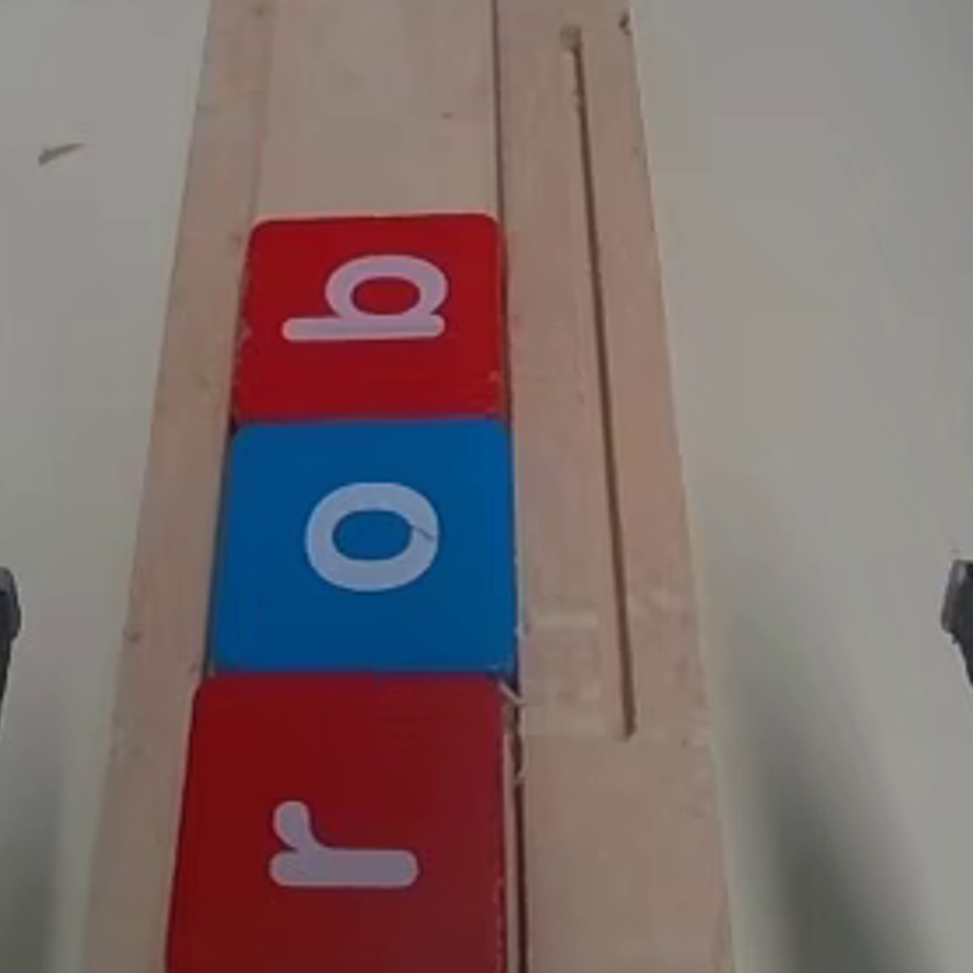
Smaller in real life: the blue block at (362,533) or the wooden tray at (411,61)? Return JSON. -> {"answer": "blue block"}
the move from the wooden tray at (411,61) to the blue block at (362,533) in camera left/right, up/down, forward/back? Use centimetres. Positive means right and down and forward. Return JSON. -> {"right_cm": -0.7, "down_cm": 6.6, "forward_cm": -5.1}
